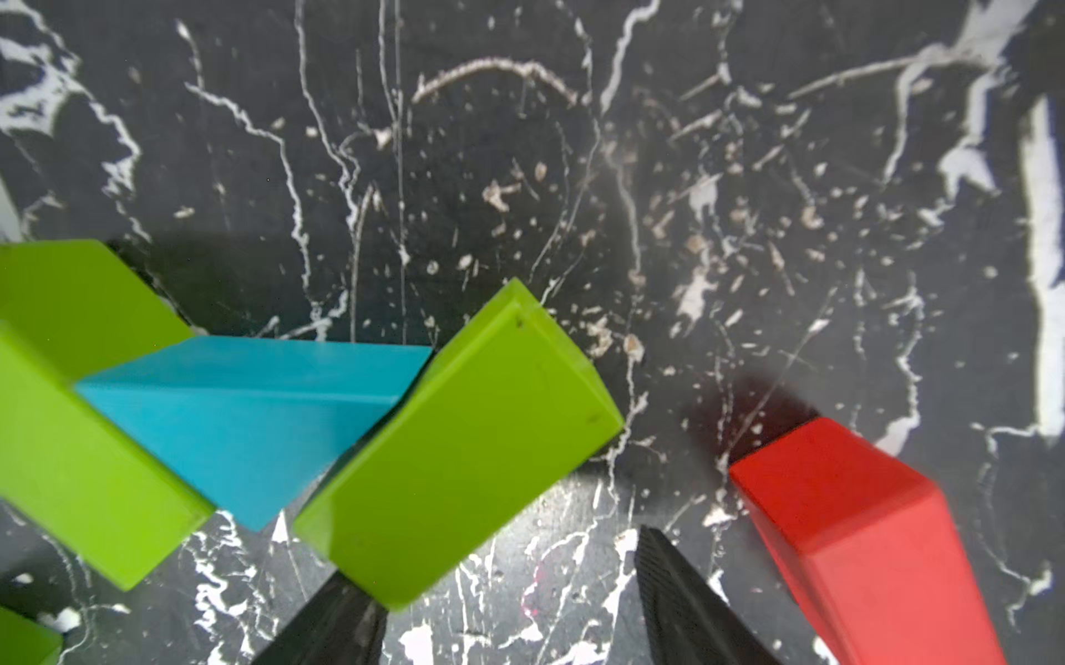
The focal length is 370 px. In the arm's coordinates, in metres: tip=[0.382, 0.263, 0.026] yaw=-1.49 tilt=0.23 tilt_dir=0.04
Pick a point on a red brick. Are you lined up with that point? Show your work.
Red brick: pixel (852, 517)
Spot straight below the gripper: (522, 515)
Offset right in the picture ≈ 0.068 m
Offset up in the picture ≈ 0.021 m
Picture right, in the arm's axes = (cos(yaw), sin(yaw)) = (cos(-1.49), sin(-1.49)) = (0.081, -0.997)
Picture up, in the arm's axes = (-sin(yaw), cos(yaw)) = (0.997, 0.081)
Move = offset right · picture right + offset up · picture up = 0.068 · (0.081, -0.997) + 0.021 · (0.997, 0.081) = (0.026, -0.066) m
Goal = tip + move = (0.382, 0.263) + (0.026, -0.066) = (0.408, 0.197) m
Distance to move = √(0.026² + (-0.066)²) = 0.071 m
Lined up (within 0.02 m)? 0.071 ≥ 0.02, so no
